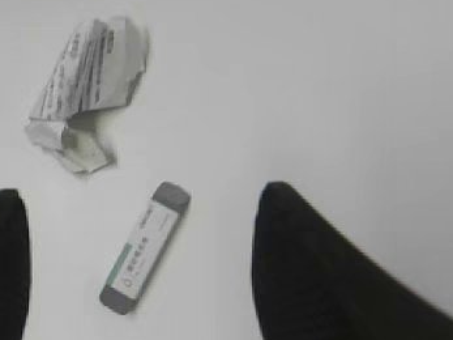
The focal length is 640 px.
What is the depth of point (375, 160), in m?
0.31
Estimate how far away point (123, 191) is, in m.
0.32
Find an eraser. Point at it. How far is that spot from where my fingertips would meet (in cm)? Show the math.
Where the fingertips would meet: at (142, 237), depth ≈ 12.1 cm
Eraser: at (136, 263), depth ≈ 29.4 cm
Forward = object depth − fingertip depth = 29.4 − 12.1 = 17.3 cm
Right of the fingertips ≈ -0.5 cm
Down from the fingertips ≈ 4.8 cm
Distance = √(forward² + right² + down²) = √(17.3² + (-0.5)² + 4.8²) = 18.0 cm
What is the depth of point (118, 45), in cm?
31.9
